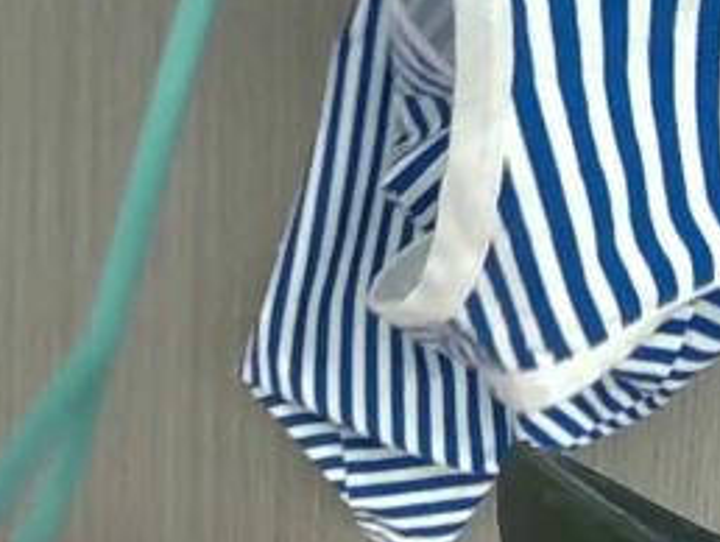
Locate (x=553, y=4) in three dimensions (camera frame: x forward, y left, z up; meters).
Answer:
(0.198, -0.033, 0.046)

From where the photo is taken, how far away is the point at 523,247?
0.817 feet

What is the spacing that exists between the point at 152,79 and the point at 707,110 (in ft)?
0.985

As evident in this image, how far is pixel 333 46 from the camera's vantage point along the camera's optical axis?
0.434 m

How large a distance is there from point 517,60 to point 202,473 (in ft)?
1.053

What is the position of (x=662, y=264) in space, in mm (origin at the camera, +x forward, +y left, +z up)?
(260, -68, 1)

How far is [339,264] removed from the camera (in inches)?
16.85

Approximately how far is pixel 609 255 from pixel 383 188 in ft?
0.584

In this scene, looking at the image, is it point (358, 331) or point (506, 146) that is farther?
point (358, 331)

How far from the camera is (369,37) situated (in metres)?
0.430

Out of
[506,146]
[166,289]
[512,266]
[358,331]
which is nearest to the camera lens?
[506,146]

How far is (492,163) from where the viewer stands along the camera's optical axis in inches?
8.98

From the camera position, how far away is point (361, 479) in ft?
1.403

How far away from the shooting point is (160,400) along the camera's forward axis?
0.486m

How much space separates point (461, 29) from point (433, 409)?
24.8 centimetres

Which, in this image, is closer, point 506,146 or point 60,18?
point 506,146

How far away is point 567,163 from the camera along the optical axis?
23.3cm

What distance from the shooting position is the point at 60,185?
49.6 centimetres

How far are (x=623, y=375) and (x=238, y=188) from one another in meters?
0.198

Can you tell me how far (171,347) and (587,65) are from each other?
307mm

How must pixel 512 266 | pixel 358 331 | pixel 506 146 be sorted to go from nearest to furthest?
pixel 506 146 → pixel 512 266 → pixel 358 331

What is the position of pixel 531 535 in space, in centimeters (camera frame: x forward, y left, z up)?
(13.8, -2.1, -3.3)

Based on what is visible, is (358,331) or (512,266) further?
(358,331)
